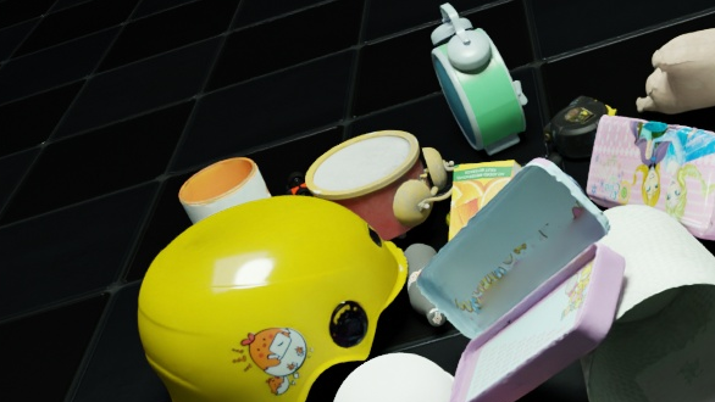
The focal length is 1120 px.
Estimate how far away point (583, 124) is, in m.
1.138
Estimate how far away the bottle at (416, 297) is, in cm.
100.1
